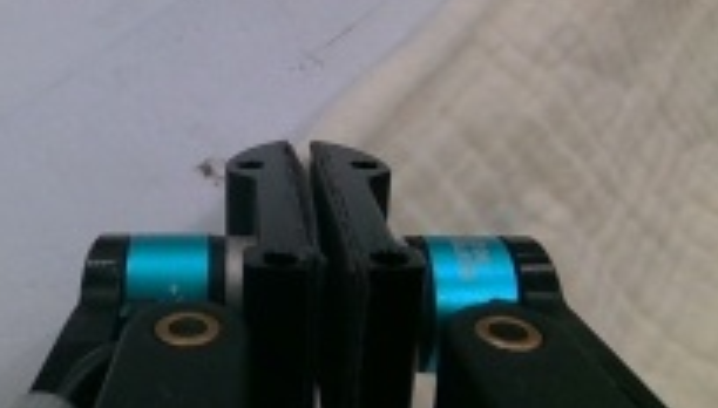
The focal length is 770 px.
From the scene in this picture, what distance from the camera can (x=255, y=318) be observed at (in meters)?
0.080

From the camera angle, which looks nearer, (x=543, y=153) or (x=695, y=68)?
(x=543, y=153)

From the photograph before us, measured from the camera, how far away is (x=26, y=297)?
0.440ft

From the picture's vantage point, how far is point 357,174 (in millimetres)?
103

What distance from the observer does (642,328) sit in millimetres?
165

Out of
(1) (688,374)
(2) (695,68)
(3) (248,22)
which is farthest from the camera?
(2) (695,68)

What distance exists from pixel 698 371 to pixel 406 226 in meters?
0.062

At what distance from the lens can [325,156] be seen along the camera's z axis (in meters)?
0.112

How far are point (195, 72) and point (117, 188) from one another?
1.42 inches

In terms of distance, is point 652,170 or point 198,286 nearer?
point 198,286

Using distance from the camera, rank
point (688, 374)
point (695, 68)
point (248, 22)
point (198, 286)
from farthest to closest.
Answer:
1. point (695, 68)
2. point (248, 22)
3. point (688, 374)
4. point (198, 286)

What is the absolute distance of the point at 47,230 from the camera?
0.466ft

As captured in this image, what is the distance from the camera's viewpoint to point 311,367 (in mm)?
83

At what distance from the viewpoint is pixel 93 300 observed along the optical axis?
0.081 metres

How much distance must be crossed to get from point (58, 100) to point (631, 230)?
0.128 metres

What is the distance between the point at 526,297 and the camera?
0.283 feet

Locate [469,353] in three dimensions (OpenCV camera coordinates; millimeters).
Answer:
(10, 13, 72)

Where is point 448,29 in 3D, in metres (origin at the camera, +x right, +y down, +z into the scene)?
(0.022, -0.044, 0.196)

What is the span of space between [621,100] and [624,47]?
0.057 ft

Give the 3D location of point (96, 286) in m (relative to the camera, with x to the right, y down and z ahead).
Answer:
(-0.029, 0.009, 0.081)

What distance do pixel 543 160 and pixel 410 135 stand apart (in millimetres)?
30

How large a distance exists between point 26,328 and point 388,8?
0.392 ft
